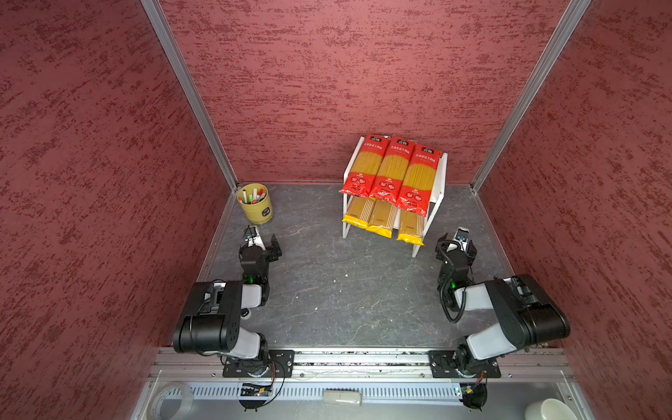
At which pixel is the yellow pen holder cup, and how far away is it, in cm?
(255, 202), 95.3 cm
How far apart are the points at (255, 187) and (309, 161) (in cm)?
27.5
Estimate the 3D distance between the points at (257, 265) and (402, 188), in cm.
46.3
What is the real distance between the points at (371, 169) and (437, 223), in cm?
48.7
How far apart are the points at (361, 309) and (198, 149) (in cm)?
84.9
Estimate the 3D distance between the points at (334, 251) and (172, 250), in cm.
55.2
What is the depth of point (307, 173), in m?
1.223
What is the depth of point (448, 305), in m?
0.710
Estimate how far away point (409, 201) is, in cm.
69.6
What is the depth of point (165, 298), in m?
0.799
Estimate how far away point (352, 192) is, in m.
0.729
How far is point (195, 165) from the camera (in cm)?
95.8
